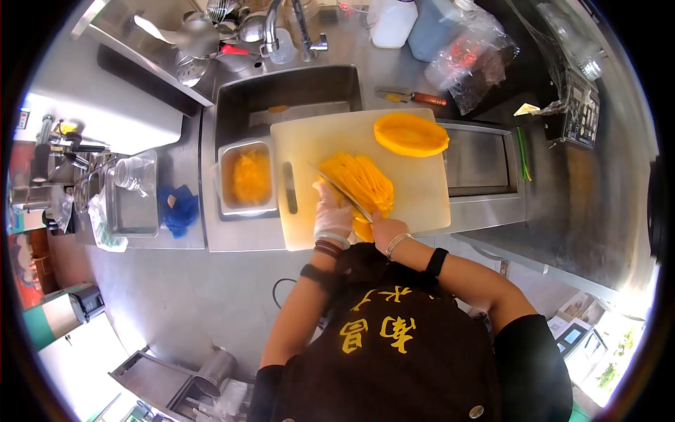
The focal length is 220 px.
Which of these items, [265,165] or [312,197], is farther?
[265,165]

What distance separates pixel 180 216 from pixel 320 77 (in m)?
0.671

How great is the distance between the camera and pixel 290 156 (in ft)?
1.532

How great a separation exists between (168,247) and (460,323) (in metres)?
0.789

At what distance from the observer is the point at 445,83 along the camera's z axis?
46.0 centimetres

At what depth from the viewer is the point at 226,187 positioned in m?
0.502

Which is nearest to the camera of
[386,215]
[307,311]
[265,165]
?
[307,311]

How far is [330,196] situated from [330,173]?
5.5cm

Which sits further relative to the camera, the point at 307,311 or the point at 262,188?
the point at 262,188

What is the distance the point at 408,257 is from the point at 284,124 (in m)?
0.392

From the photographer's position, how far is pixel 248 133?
730mm

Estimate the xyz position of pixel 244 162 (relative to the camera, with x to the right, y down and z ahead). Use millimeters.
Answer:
(-237, -126, 517)

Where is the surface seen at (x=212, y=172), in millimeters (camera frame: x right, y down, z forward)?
(-329, -104, 503)

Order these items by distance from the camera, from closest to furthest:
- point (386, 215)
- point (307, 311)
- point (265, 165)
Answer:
point (307, 311)
point (386, 215)
point (265, 165)

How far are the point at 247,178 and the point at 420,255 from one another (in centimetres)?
43.8

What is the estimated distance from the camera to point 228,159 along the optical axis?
0.512m

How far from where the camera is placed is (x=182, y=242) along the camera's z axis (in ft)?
1.677

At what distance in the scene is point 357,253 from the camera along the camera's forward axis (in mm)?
603

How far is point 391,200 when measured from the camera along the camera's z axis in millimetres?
471

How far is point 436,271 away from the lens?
33.2cm

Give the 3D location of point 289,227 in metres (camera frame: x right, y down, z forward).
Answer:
(-0.105, 0.038, 0.482)

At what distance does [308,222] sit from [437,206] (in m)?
0.298
